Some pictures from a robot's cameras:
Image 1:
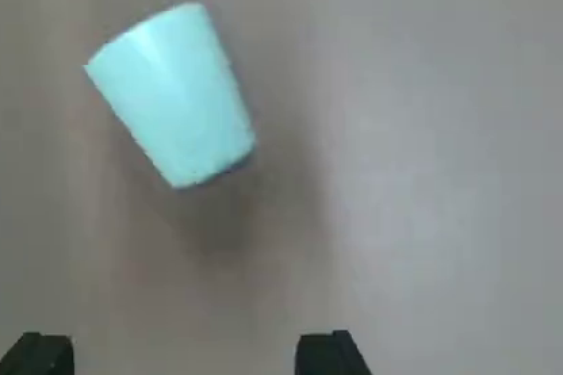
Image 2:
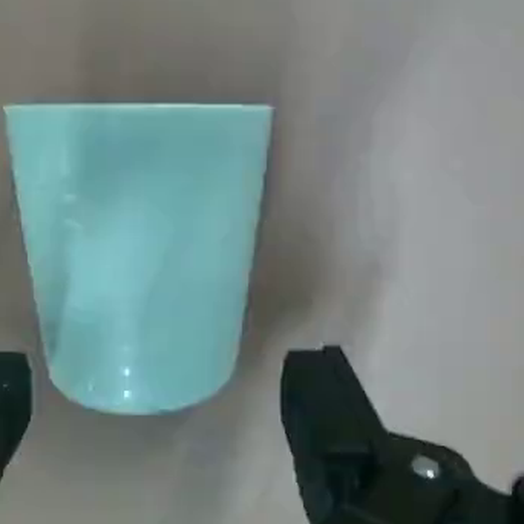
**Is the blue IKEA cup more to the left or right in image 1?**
left

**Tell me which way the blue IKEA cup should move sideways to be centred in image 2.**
right

